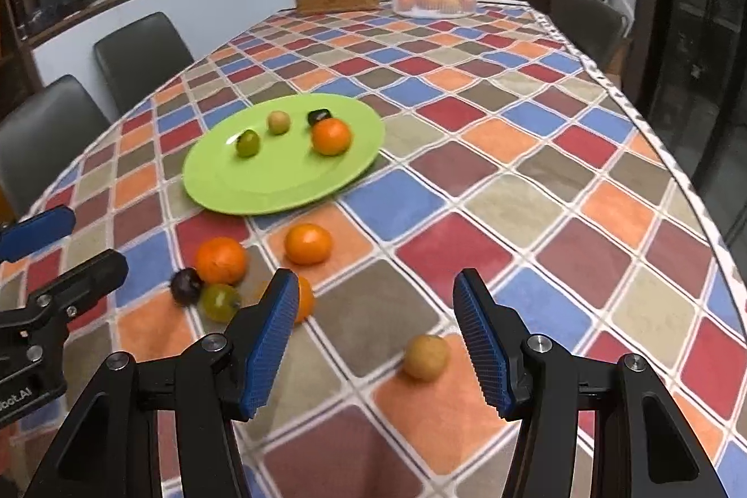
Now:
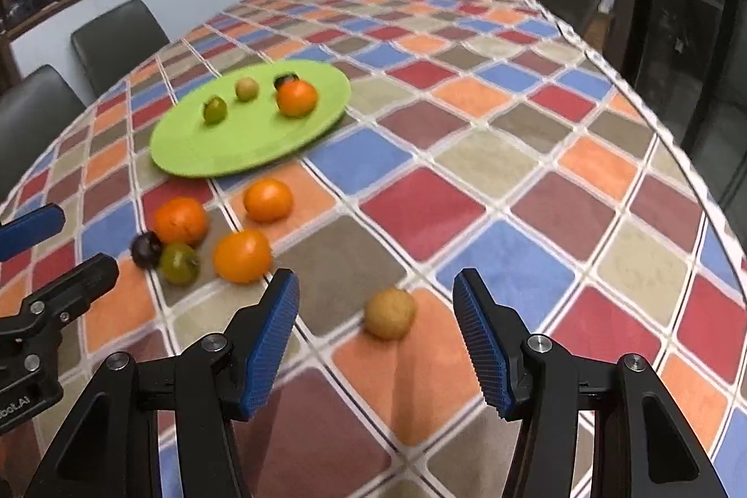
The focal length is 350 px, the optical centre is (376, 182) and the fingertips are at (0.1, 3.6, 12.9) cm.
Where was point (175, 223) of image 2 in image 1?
[217, 263]
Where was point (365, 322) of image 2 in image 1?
[402, 365]
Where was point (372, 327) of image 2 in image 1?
[409, 370]
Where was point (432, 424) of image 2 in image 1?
[461, 456]
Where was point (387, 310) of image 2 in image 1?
[423, 354]
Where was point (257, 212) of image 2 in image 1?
[298, 255]
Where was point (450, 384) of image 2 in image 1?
[478, 421]
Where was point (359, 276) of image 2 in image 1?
[395, 322]
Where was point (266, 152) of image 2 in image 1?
[302, 192]
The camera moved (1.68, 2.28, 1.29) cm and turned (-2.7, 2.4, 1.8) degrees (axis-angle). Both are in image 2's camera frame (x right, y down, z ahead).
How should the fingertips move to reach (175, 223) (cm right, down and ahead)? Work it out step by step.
Same point in image 1: (217, 263)
Lens distortion: too large to triangulate
Estimated depth ~ 20.7 cm
Right of the camera ~ -13.5 cm
Down from the camera ~ 2.8 cm
Offset = (right, down, depth) - fingertips = (-13.5, 2.8, 20.7) - (0.1, 3.6, 12.9) = (-13.6, -0.8, 7.8) cm
Would closing now pinch that exact spot? no
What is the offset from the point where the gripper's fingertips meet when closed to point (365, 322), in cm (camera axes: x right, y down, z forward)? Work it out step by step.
Same point in image 1: (402, 365)
Lens distortion: too large to triangulate
Estimated depth ~ 17.0 cm
Right of the camera ~ -0.6 cm
Down from the camera ~ 7.3 cm
Offset = (right, down, depth) - fingertips = (-0.6, 7.3, 17.0) - (0.1, 3.6, 12.9) = (-0.7, 3.7, 4.1) cm
Would closing now pinch that exact spot? no
